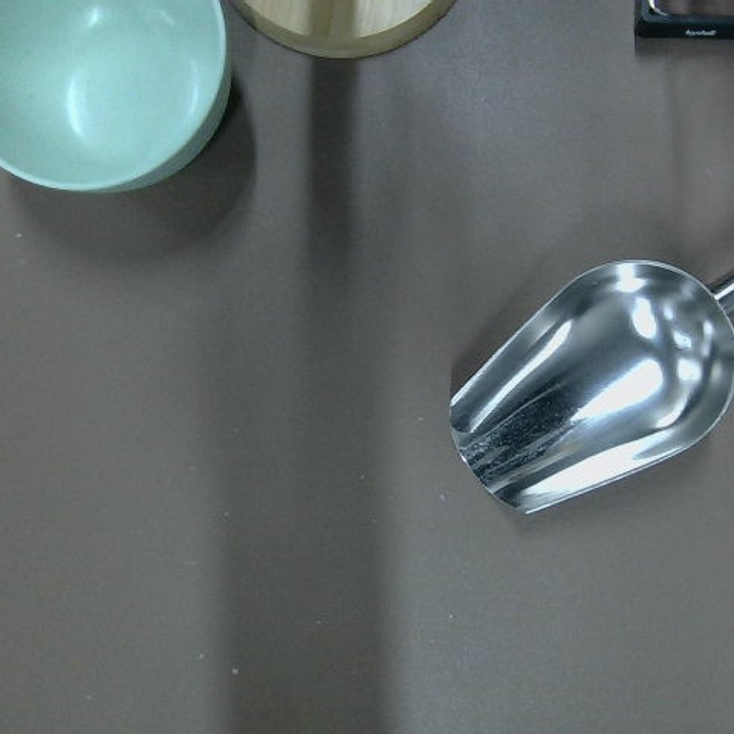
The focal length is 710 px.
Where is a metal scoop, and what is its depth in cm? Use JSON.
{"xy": [617, 375], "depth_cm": 35.5}
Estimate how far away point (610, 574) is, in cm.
37.2
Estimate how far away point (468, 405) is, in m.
0.366
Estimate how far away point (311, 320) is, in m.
0.378
